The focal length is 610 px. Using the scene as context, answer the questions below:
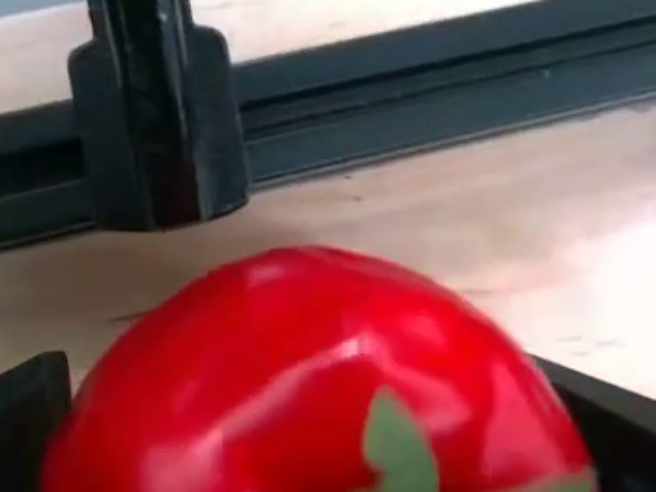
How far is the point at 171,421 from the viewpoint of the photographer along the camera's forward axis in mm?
66

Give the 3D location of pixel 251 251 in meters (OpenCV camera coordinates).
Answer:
(-0.015, 0.001, 0.119)

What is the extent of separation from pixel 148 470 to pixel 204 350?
0.59 inches

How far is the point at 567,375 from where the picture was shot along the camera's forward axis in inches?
3.91

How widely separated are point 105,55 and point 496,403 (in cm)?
6.9

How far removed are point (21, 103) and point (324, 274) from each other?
0.069 meters

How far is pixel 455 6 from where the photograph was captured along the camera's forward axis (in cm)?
12.9

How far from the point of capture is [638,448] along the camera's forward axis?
7.9 centimetres

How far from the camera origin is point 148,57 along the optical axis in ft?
0.270

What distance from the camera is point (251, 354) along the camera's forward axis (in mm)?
70

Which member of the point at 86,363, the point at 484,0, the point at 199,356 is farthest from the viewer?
the point at 484,0

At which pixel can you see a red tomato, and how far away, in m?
(316, 440), 0.067 m

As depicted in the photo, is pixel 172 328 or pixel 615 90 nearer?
pixel 172 328

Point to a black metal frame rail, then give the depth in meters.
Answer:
[372, 107], 0.111 meters

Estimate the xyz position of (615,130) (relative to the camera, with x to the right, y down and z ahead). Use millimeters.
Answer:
(60, -24, 140)

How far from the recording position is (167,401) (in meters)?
0.067

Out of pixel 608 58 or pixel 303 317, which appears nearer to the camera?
pixel 303 317

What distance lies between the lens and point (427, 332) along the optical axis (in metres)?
0.074

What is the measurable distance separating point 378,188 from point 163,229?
0.051 metres
